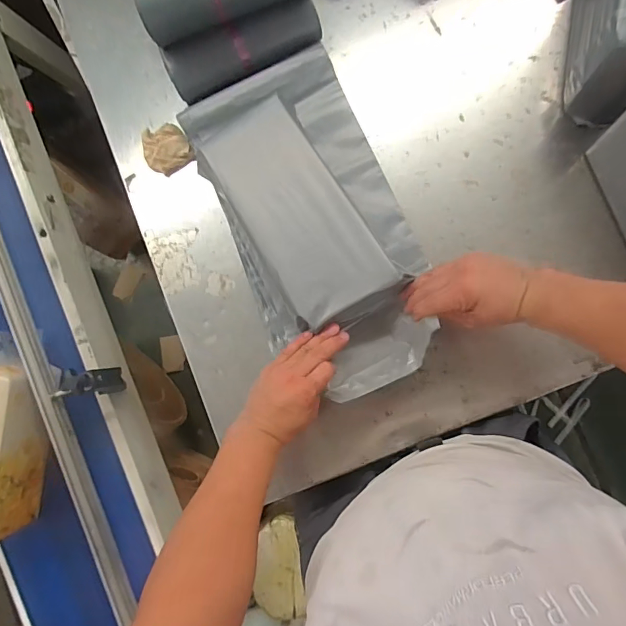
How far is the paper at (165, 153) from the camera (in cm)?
70.4
